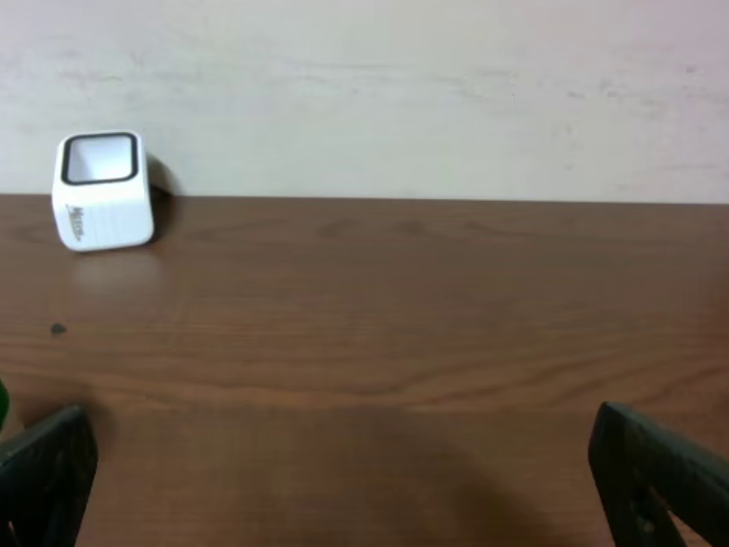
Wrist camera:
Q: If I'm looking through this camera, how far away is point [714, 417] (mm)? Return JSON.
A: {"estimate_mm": 328}
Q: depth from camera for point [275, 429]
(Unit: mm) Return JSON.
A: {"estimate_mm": 300}
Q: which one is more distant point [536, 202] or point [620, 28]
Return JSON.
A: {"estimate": "point [536, 202]"}
